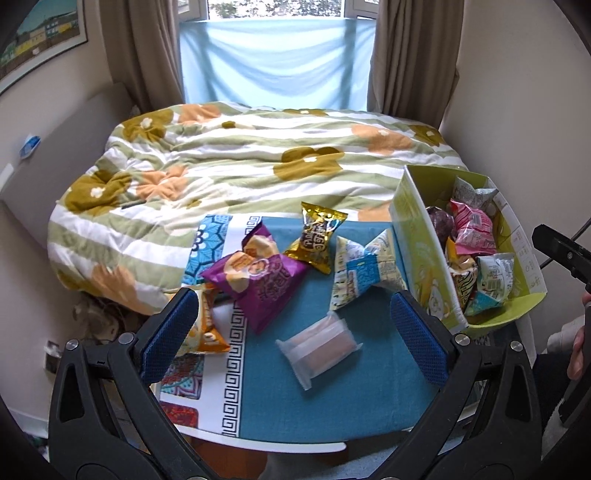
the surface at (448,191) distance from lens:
0.399 meters.
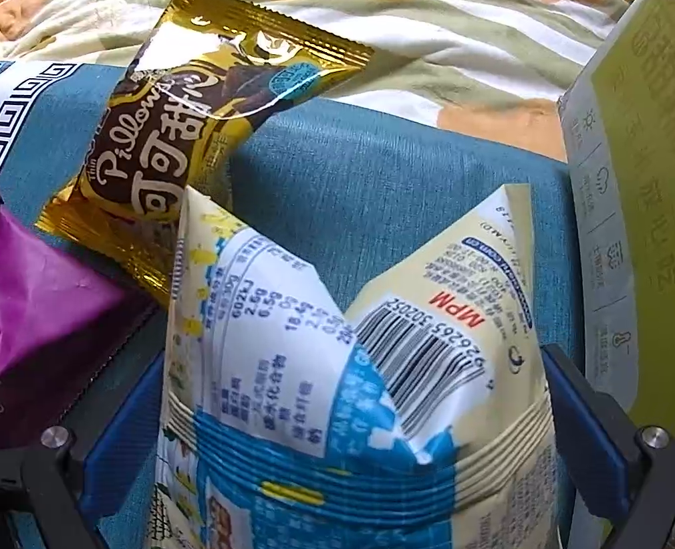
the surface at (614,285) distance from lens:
0.123 meters.
